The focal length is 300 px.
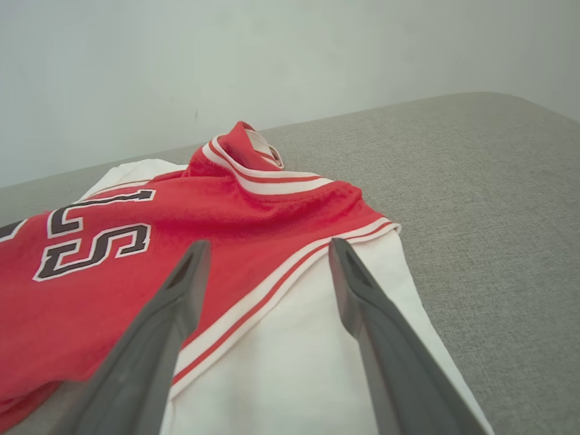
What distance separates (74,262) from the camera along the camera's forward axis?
0.18 meters

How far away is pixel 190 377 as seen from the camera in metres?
0.14

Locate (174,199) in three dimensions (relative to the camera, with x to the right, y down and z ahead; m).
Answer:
(-0.076, -0.012, 0.195)

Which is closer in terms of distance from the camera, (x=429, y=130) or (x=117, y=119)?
(x=429, y=130)

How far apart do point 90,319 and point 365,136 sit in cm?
29.1

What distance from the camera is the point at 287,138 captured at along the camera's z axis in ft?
1.17

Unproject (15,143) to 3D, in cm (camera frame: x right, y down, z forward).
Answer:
(-52.9, -14.4, 55.1)

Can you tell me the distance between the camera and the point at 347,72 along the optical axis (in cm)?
52.7

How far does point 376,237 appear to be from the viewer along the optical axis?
0.18 meters

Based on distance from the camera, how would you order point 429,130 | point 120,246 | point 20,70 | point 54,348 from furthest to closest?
point 20,70
point 429,130
point 120,246
point 54,348

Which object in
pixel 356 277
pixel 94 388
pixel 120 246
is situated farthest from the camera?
pixel 120 246

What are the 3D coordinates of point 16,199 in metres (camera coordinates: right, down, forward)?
(-0.336, -0.024, 0.347)

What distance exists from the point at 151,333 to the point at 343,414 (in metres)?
0.09

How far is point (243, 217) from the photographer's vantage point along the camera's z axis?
192mm

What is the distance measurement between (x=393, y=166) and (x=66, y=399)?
27.5 centimetres

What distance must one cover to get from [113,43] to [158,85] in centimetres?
8.6

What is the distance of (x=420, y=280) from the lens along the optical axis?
166 millimetres

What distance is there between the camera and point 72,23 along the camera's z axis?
0.46 m

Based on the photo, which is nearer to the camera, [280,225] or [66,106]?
[280,225]

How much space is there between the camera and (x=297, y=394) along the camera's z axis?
12.5cm

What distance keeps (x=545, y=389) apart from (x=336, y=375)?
0.09 meters

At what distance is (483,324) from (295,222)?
0.389 ft
